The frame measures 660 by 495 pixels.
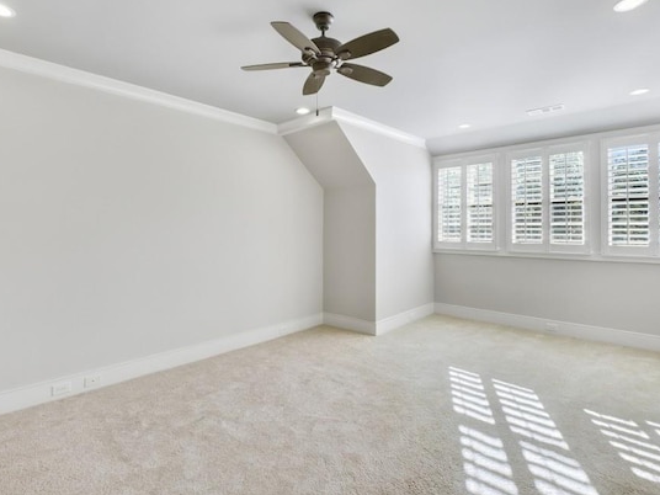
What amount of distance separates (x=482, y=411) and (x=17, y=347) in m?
3.52

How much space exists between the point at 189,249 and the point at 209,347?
107 centimetres

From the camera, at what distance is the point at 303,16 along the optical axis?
2318 millimetres

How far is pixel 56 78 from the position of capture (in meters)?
2.96

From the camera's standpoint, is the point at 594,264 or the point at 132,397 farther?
the point at 594,264

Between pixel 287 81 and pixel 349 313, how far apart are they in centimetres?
299

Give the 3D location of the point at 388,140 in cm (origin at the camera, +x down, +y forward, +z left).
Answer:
(-139, 501, -75)

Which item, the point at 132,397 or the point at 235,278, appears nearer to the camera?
the point at 132,397

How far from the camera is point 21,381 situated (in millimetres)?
2807

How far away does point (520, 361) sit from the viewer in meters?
3.96

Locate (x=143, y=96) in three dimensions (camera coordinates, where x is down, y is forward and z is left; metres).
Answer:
(-1.38, 3.45, 1.71)

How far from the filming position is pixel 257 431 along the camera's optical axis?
2.56 m

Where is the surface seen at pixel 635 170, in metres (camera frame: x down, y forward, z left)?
(-0.85, 4.34, -3.38)

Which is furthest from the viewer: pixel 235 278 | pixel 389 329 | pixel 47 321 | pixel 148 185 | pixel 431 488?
pixel 389 329

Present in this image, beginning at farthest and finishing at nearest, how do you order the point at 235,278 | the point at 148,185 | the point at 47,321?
the point at 235,278, the point at 148,185, the point at 47,321

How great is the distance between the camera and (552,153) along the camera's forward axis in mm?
4905

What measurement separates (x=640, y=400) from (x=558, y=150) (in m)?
3.00

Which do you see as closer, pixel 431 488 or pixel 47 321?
pixel 431 488

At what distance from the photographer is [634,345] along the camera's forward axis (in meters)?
4.42

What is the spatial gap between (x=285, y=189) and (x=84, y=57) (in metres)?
2.48

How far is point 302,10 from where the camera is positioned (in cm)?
225

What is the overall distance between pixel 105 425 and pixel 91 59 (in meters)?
2.69

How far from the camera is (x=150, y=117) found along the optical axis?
351 cm
